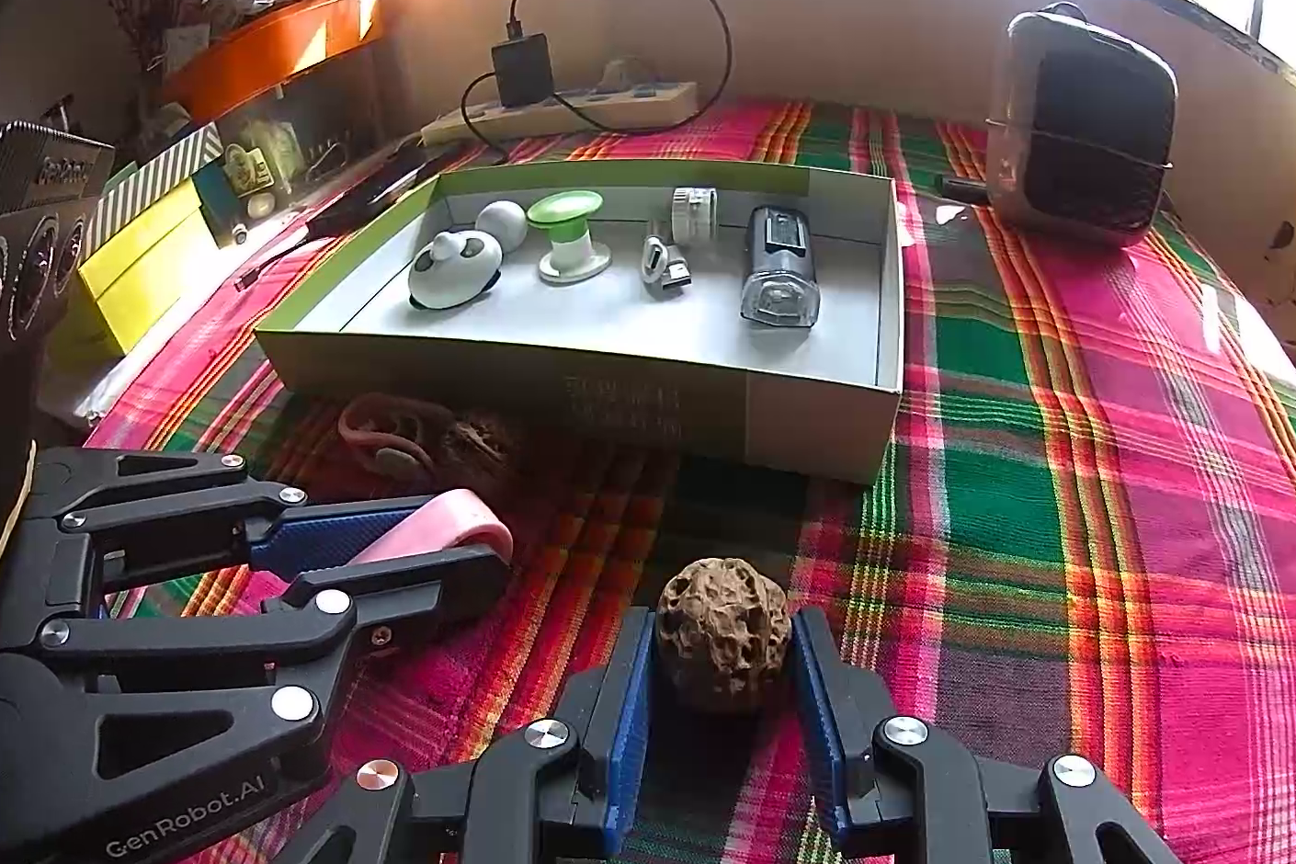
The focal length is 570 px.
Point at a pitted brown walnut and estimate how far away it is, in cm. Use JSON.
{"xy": [721, 634], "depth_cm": 10.3}
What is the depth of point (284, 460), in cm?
17.1
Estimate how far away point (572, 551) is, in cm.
14.5
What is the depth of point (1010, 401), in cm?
17.5
